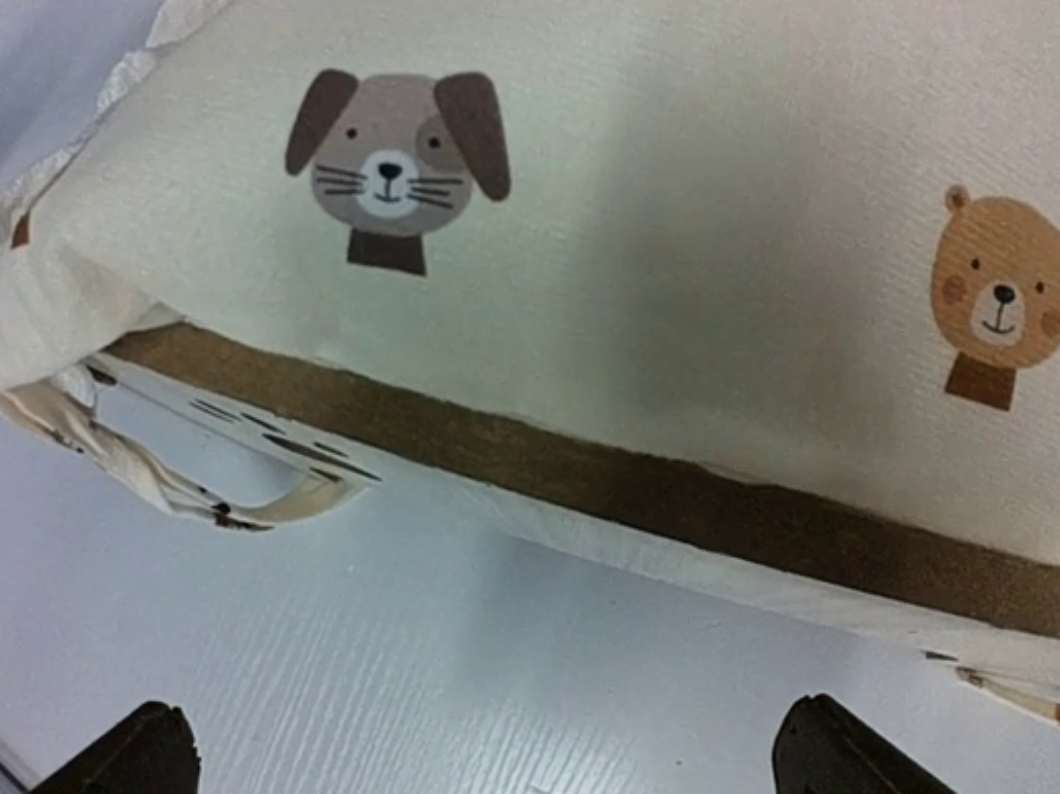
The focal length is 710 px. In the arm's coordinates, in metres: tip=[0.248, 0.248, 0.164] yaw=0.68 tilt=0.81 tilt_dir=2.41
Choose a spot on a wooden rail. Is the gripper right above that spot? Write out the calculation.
Wooden rail: at (713, 511)
Going straight down, the gripper lands at: (566, 669)
Gap right in the image ≈ 0.035 m
Gap up in the image ≈ 0.034 m
Image right, in the arm's axes = (cos(yaw), sin(yaw)) = (cos(0.68), sin(0.68)) = (0.778, 0.629)
Image up, in the arm's axes = (-sin(yaw), cos(yaw)) = (-0.629, 0.778)
Move = gap right × image right + gap up × image up = 0.035 × (0.778, 0.629) + 0.034 × (-0.629, 0.778) = (0.006, 0.048) m
Goal = tip + move = (0.248, 0.248) + (0.006, 0.048) = (0.254, 0.296) m
Length of the move = √(0.006² + 0.048²) = 0.048 m
Lined up (within 0.02 m)? 0.048 ≥ 0.02, so no
